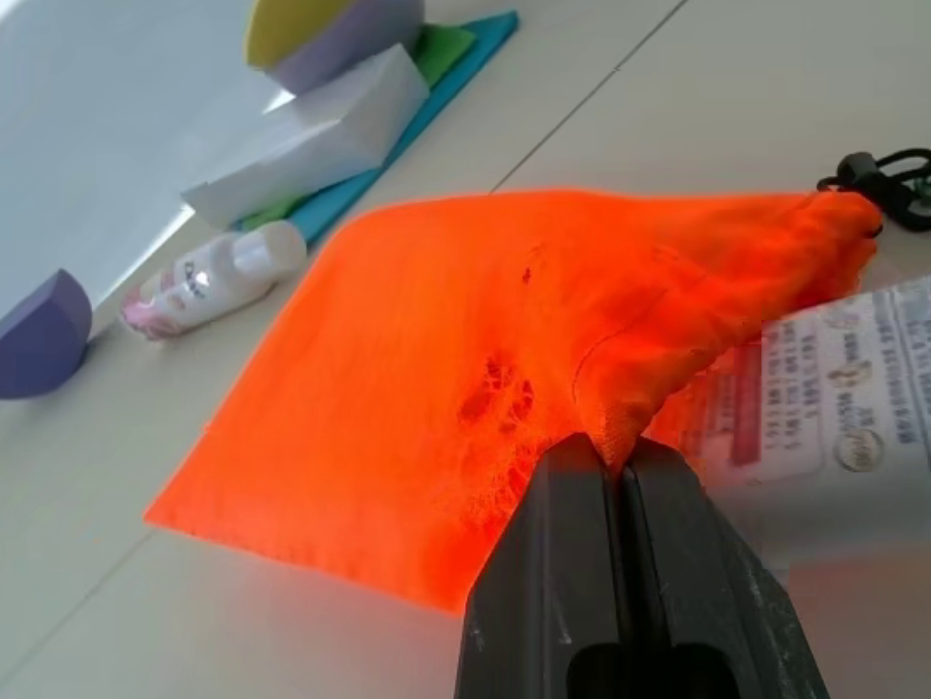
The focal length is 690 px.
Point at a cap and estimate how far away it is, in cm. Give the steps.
Location: (269, 255)
Endpoints: (236, 269), (302, 239)
Size in the image = √((302 − 236)² + (269 − 239)²) = 72 px
True size ≈ 3.9 cm
Distance from the camera = focal length × true size / size in the image = 690 × 3.9 / 72 = 37.4 cm
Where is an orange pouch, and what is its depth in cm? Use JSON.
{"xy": [464, 333], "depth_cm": 15.5}
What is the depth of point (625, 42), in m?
0.317
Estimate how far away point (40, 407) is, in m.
0.508
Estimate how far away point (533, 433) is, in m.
0.125
